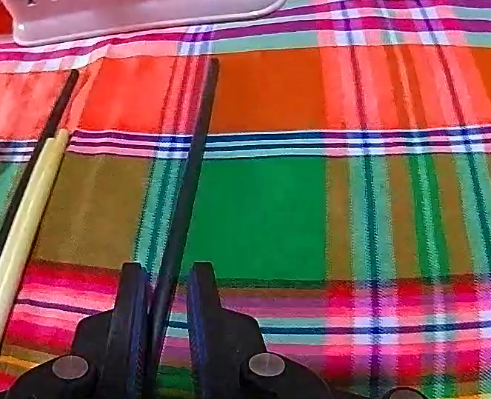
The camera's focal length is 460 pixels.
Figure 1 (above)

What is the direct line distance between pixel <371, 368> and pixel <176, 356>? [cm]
Approximately 5.3 cm.
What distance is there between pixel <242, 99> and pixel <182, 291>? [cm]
Approximately 7.5 cm.
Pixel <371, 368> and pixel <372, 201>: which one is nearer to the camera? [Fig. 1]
Pixel <371, 368>.
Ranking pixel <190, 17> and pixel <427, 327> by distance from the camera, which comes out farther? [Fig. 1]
Pixel <190, 17>.
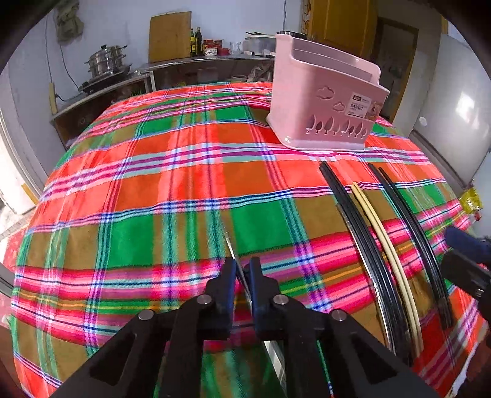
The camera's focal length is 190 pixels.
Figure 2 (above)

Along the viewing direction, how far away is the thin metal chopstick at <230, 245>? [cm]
Approximately 13.7 cm.
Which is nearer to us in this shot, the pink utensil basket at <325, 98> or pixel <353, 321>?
Pixel <353, 321>.
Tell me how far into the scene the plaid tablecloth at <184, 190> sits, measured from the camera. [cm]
Approximately 16.3 cm.
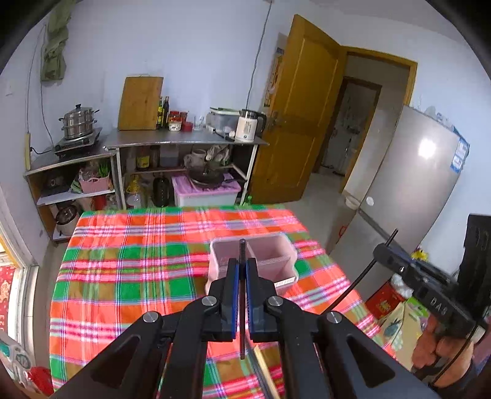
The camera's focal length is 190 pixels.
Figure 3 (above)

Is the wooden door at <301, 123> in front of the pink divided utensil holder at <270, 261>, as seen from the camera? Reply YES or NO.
NO.
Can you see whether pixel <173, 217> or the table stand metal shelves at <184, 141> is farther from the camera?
The table stand metal shelves at <184, 141>.
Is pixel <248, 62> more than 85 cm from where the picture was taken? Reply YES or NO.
YES.
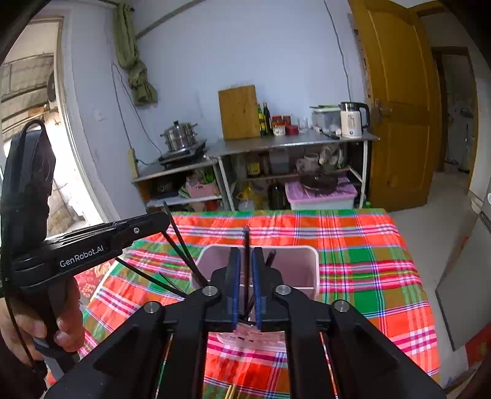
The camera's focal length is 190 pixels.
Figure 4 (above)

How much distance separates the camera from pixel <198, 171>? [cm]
Approximately 133.5 cm.
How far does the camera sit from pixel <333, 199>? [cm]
Approximately 123.6 cm.
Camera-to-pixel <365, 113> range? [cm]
Approximately 93.6 cm.
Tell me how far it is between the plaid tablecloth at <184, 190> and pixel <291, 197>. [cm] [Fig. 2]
Approximately 9.6 cm.
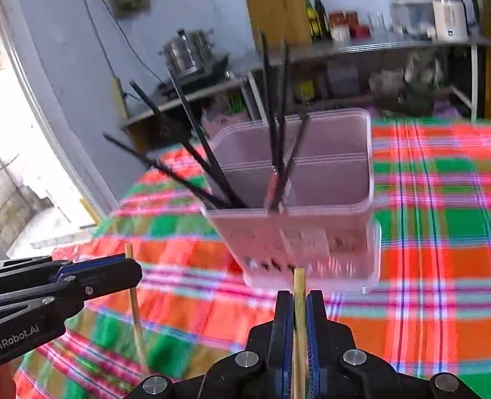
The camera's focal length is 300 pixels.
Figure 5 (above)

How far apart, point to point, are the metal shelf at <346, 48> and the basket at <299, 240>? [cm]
Approximately 112.7 cm.
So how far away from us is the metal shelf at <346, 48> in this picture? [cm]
Approximately 107.1 cm.
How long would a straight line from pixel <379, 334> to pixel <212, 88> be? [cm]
Approximately 122.9 cm.
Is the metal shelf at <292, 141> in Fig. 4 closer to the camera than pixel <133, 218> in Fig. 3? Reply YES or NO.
NO.
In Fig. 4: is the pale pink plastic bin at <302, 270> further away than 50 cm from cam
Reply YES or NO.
NO.
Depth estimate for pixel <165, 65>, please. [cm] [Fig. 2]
Approximately 77.6 cm.
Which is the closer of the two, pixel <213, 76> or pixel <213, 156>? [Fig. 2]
Pixel <213, 156>.
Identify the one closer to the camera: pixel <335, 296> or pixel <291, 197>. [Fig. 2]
Pixel <335, 296>.
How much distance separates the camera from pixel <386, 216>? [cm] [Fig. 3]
Approximately 91.8 cm.
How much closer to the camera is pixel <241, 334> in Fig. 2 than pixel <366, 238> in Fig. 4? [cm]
27.0 cm.
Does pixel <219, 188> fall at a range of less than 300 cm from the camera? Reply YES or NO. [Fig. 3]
YES.
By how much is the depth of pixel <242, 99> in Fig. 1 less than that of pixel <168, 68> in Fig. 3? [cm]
90.4 cm.
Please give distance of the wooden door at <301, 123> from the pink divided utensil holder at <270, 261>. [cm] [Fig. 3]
Approximately 165.4 cm.
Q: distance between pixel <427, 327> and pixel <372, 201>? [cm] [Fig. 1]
Approximately 4.3 cm.
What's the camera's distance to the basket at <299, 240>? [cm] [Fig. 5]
Approximately 24.3 cm.
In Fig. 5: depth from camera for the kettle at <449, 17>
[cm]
Approximately 81.5 cm.
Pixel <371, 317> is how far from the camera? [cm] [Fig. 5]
Approximately 23.4 cm.
